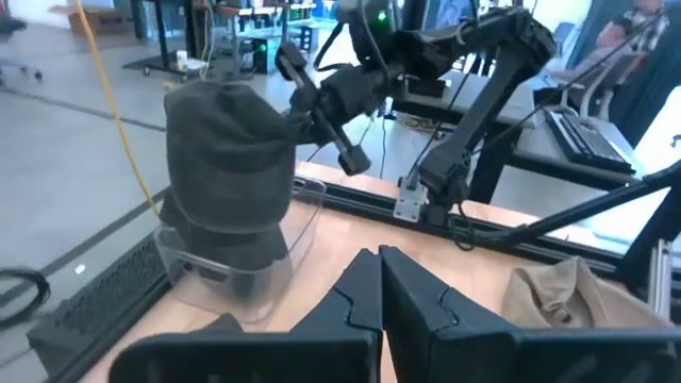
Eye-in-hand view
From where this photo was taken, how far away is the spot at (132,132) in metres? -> 2.98
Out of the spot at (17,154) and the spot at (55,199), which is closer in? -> spot at (55,199)
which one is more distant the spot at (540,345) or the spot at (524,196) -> spot at (524,196)
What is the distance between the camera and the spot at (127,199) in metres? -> 2.14
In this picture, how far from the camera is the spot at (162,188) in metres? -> 2.29
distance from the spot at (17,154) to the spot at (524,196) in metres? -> 3.48
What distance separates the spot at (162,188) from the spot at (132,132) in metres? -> 1.06
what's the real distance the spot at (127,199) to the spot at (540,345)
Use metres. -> 2.52
